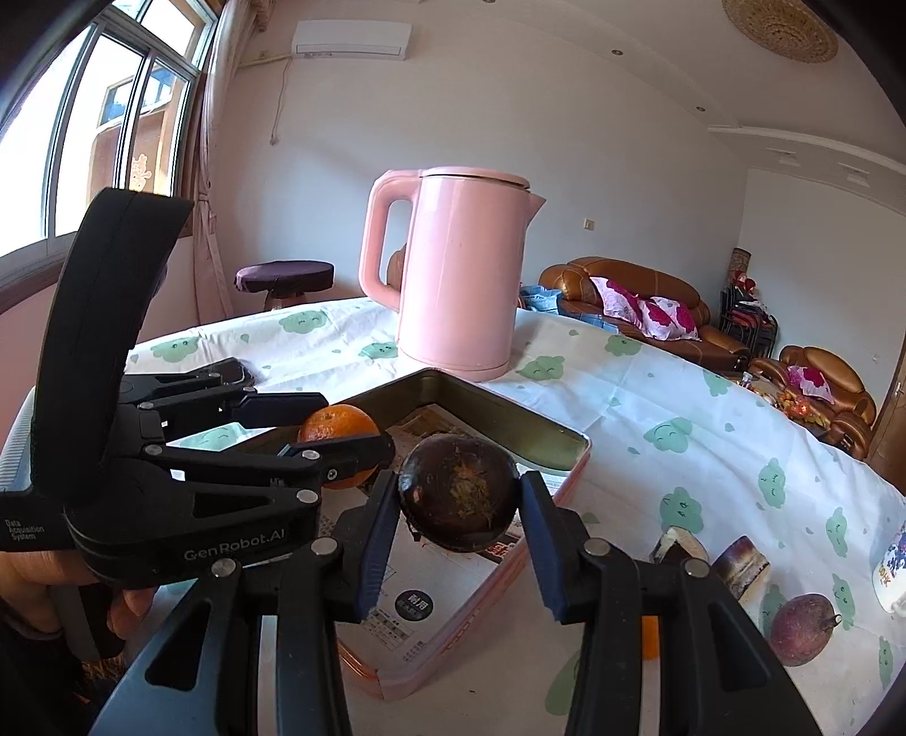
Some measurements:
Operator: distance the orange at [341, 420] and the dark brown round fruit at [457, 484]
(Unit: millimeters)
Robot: I get 86 millimeters.
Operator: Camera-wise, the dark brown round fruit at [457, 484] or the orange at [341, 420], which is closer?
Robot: The dark brown round fruit is in front.
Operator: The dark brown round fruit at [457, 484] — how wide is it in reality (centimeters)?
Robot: I'd estimate 3.9 centimeters.
